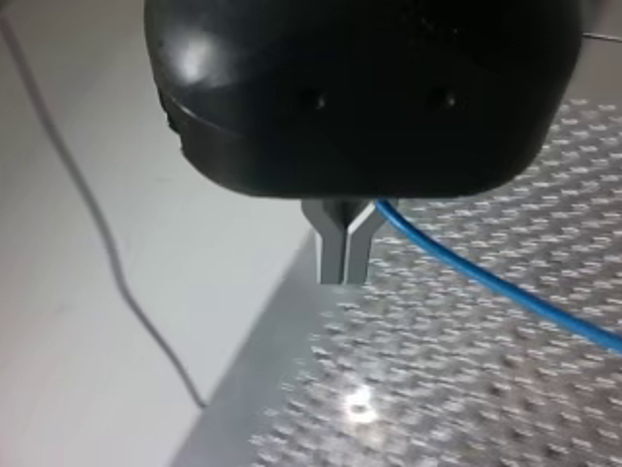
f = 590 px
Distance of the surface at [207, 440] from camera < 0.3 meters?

no

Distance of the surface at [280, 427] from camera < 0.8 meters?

yes

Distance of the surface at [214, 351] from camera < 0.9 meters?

yes

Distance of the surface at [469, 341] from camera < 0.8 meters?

yes

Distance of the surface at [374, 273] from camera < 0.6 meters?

yes

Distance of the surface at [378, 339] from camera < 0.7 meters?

yes

